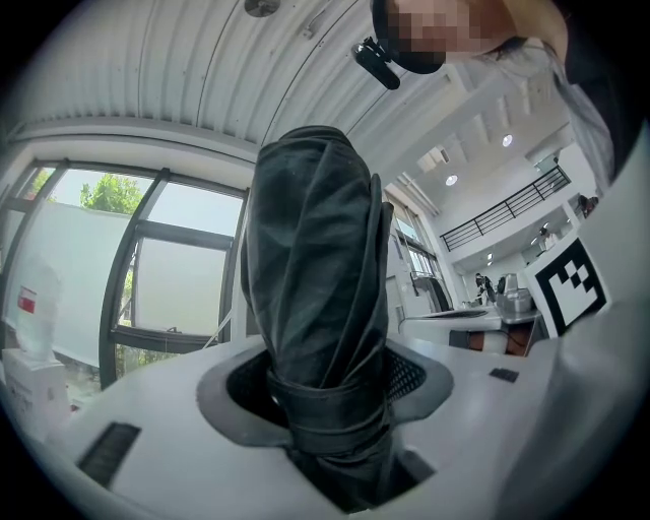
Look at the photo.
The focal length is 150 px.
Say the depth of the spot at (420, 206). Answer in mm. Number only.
4255
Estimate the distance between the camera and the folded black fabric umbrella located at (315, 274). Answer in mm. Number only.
74
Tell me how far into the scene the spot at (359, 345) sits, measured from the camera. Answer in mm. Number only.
72
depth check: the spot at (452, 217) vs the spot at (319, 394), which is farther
spot at (452, 217)
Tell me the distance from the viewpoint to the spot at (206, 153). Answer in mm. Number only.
1041
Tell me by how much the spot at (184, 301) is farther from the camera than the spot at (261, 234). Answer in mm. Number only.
839
